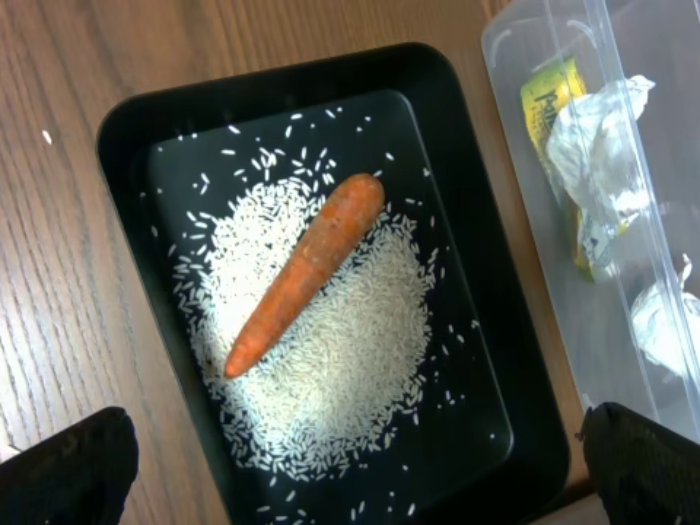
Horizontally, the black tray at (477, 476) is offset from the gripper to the right.
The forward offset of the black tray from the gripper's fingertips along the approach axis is 13.9 centimetres.
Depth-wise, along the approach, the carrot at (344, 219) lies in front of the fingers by 16.3 centimetres.
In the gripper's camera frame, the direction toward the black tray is down.
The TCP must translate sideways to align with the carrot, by 0.6 centimetres left.
